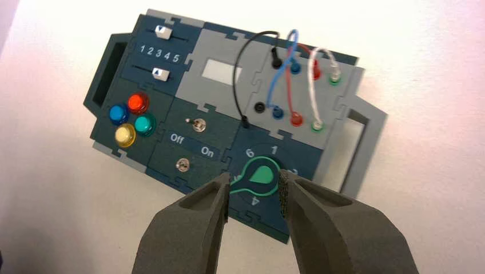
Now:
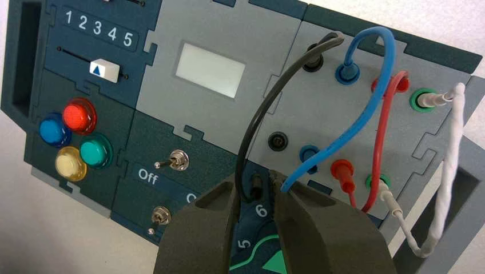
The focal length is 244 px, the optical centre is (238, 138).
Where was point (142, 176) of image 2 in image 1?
[173, 139]
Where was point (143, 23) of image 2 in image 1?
[186, 49]
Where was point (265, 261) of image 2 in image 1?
[252, 173]
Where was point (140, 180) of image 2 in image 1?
[172, 141]
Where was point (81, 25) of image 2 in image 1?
[149, 52]
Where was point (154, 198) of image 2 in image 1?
[179, 153]
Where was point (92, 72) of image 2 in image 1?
[154, 73]
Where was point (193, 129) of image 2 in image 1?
[210, 105]
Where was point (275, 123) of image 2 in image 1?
[258, 97]
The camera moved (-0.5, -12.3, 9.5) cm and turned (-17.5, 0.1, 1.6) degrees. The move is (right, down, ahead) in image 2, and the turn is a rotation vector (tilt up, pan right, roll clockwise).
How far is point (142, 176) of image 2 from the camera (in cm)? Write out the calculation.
In image 1: (173, 139)
Lens distortion: small
Without the rotation = (173, 139) rotated by (17.5, -0.1, -1.6) degrees = (169, 64)
Disparity in y = 64 − 176 = -112 px
Pixels from centre = 64 − 138 = -74 px
Depth = (focal length × move down − pixels from centre × move ahead) / disparity = (244 × (-12.3) − (-74) × 9.5) / (-112) = (-3001.2 − (-703)) / (-112) = -2298.2 / (-112) = 20.5 cm
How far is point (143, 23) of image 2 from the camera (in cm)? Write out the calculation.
In image 1: (186, 49)
Lens distortion: small
Without the rotation = (186, 49) rotated by (17.5, -0.1, -1.6) degrees = (172, -48)
Disparity in y = -48 − 23 = -71 px
Pixels from centre = -48 − 138 = -186 px
Depth = (focal length × move down − pixels from centre × move ahead) / disparity = (244 × (-12.3) − (-186) × 9.5) / (-71) = (-3001.2 − (-1767)) / (-71) = -1234.2 / (-71) = 17.4 cm
